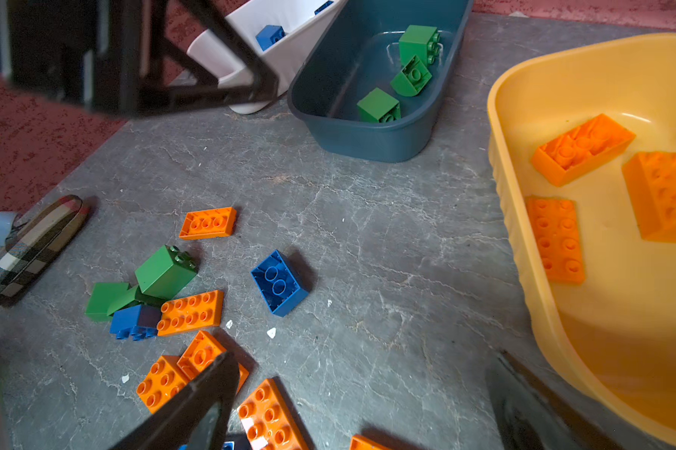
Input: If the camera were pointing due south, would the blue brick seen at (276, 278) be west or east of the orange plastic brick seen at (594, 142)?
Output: East
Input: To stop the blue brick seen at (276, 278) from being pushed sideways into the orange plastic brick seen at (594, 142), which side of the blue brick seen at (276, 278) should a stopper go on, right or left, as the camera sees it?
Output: Right
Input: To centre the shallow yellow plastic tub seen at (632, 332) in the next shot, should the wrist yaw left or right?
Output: Right
